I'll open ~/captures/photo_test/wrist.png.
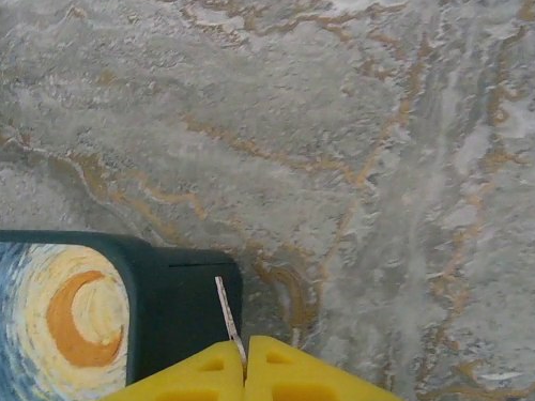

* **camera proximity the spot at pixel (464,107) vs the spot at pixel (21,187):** the spot at pixel (464,107)
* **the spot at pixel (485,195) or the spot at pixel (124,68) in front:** the spot at pixel (485,195)
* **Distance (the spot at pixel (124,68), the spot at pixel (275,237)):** 100 millimeters
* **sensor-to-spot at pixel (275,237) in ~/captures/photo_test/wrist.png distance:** 154 millimeters
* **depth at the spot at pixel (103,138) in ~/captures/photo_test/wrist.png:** 177 millimeters
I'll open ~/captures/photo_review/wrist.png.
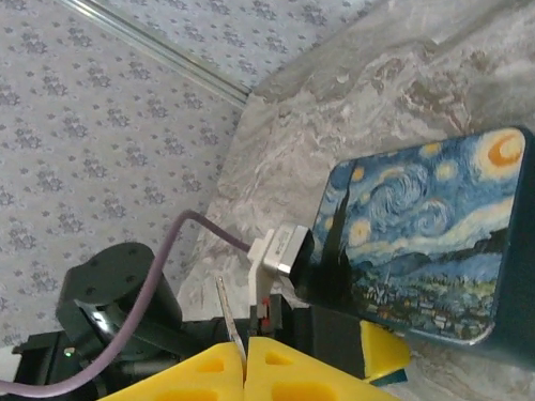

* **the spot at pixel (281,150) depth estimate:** 667 millimeters
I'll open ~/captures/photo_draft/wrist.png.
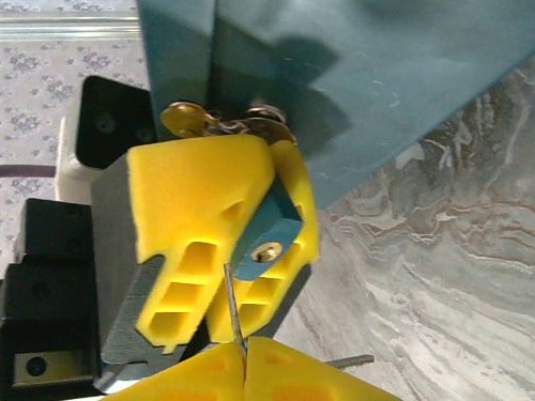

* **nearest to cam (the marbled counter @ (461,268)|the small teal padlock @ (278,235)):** the small teal padlock
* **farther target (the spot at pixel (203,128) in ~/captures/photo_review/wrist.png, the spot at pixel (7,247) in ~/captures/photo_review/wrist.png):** the spot at pixel (203,128) in ~/captures/photo_review/wrist.png
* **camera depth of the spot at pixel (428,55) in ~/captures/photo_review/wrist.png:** 462 millimeters
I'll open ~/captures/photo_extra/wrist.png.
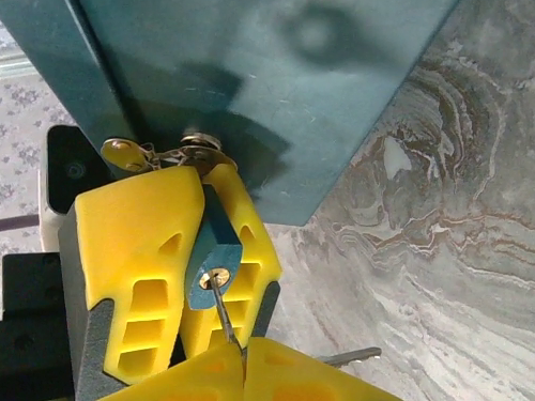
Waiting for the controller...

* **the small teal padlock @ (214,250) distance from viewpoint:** 101 millimeters
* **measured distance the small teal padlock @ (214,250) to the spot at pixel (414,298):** 121 millimeters
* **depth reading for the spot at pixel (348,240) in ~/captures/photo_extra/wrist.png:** 254 millimeters
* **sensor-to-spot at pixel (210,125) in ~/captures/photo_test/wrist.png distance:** 166 millimeters
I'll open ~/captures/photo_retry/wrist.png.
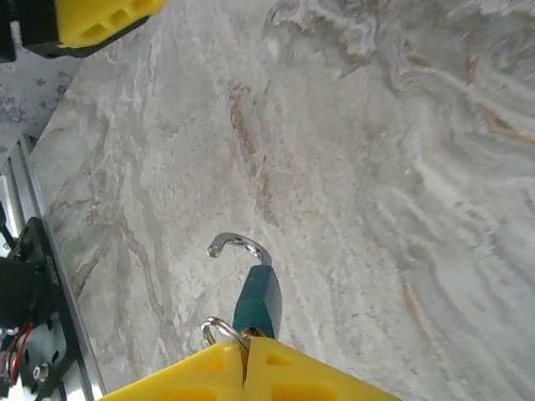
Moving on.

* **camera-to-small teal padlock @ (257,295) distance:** 114 millimeters
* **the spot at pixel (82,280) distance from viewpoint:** 342 millimeters
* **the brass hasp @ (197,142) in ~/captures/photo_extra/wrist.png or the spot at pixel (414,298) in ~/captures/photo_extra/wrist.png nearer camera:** the brass hasp @ (197,142) in ~/captures/photo_extra/wrist.png
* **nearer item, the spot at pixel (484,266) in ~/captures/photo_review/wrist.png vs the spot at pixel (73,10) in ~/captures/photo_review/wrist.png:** the spot at pixel (484,266) in ~/captures/photo_review/wrist.png
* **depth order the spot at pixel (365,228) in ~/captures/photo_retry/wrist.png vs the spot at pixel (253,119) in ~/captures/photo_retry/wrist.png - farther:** the spot at pixel (253,119) in ~/captures/photo_retry/wrist.png
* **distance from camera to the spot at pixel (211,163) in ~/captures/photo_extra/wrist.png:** 119 millimeters
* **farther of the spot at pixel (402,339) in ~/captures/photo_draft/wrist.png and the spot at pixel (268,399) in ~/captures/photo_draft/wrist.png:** the spot at pixel (402,339) in ~/captures/photo_draft/wrist.png
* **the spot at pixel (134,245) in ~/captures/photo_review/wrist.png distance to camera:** 286 millimeters
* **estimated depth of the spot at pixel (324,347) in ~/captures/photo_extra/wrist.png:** 356 millimeters
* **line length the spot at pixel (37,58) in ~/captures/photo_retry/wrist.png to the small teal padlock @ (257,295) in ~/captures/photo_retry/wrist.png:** 584 millimeters
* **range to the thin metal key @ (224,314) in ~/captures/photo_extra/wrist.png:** 107 millimeters
